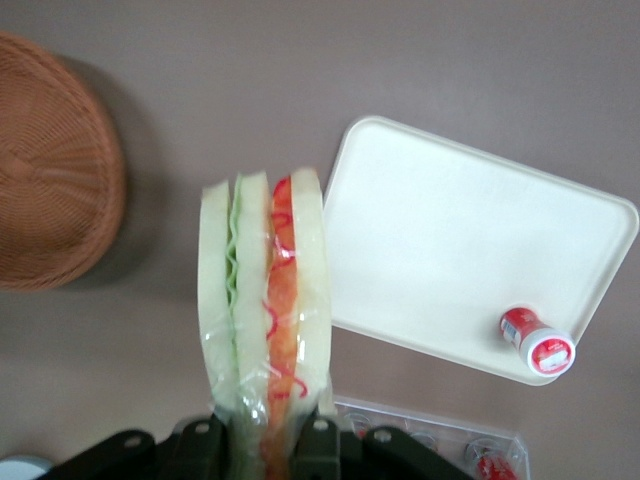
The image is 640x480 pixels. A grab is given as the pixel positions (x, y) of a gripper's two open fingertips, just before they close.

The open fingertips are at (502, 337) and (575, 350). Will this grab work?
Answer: Yes

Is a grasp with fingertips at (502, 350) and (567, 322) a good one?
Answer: Yes

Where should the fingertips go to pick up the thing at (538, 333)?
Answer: [[514, 364], [565, 321]]

